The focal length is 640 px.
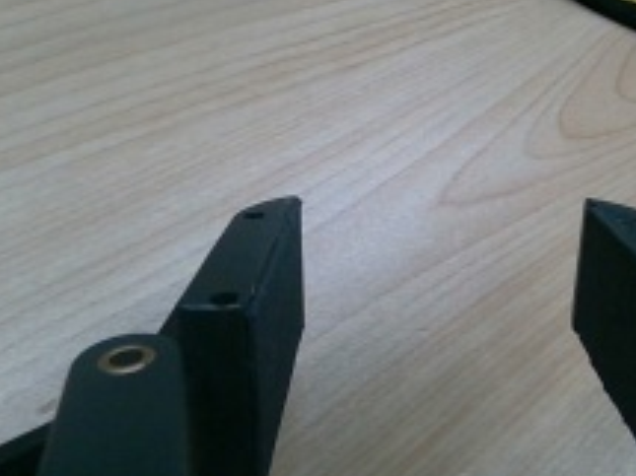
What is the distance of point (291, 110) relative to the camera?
15.7 cm

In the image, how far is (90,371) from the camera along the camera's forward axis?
0.067m

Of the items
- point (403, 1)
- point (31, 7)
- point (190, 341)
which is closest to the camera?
point (190, 341)

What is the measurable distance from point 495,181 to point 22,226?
104mm

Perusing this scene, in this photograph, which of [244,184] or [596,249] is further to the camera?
[244,184]

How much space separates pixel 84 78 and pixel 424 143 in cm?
8.2

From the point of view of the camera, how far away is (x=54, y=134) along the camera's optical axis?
0.143 metres

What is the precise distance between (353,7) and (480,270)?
0.298ft

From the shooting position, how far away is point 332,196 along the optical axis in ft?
0.472

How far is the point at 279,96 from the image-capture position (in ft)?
0.523

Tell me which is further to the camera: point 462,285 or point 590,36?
point 590,36

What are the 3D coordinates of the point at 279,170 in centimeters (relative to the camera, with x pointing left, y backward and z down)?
(0.8, -14.6, -1.5)

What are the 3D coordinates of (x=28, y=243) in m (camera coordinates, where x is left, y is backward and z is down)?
(0.055, -0.127, 0.001)

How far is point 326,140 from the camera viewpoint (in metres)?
0.153

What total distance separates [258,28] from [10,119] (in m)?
0.066

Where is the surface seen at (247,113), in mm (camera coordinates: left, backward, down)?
(17, -154, -30)

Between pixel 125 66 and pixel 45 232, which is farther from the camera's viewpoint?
pixel 125 66

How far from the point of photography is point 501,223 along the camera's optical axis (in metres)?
0.146

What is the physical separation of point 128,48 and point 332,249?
0.243ft

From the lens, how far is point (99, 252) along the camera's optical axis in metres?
0.128

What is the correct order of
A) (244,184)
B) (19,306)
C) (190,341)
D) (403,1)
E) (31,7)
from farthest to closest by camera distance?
(403,1), (31,7), (244,184), (19,306), (190,341)

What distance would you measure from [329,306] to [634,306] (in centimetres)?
6.3

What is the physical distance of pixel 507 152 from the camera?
16.0 cm
